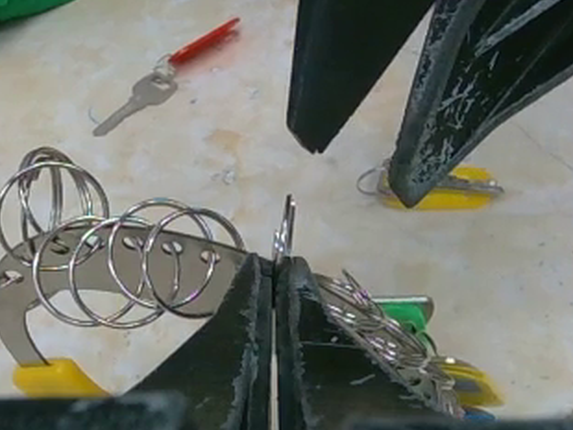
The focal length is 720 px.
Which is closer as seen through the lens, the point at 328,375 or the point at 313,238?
the point at 328,375

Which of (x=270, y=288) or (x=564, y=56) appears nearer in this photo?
(x=270, y=288)

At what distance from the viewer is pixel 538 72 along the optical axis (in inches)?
6.48

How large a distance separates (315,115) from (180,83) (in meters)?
0.236

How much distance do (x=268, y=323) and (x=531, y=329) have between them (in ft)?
0.583

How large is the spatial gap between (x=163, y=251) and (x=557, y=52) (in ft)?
0.327

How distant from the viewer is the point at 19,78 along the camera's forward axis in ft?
1.423

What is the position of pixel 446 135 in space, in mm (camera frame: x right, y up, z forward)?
(34, 17, 156)

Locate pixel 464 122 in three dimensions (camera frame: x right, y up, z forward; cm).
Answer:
(3.9, 2.0, 15.8)

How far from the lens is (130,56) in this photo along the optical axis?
42.4cm

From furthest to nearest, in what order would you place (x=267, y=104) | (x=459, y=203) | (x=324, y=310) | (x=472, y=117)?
(x=267, y=104)
(x=459, y=203)
(x=472, y=117)
(x=324, y=310)

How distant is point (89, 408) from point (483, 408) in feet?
0.751

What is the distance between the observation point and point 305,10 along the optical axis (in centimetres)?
16.6

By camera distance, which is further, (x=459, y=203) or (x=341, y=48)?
(x=459, y=203)

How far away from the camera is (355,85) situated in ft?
0.598

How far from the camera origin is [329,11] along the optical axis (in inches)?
6.46

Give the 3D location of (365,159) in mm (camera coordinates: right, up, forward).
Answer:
(36, 26, 335)

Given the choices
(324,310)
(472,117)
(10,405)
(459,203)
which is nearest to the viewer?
(10,405)

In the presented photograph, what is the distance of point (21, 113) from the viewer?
41.1 centimetres

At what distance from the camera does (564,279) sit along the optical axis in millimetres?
276

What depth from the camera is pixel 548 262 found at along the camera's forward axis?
0.924ft
